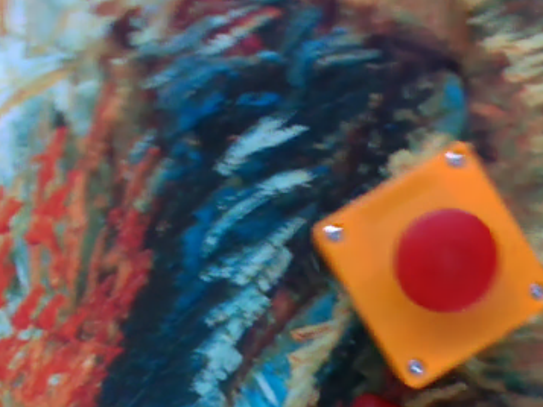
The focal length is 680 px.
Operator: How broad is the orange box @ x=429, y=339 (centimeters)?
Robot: roughly 7.3 centimeters
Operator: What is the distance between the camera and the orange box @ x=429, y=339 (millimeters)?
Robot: roughly 274 millimeters
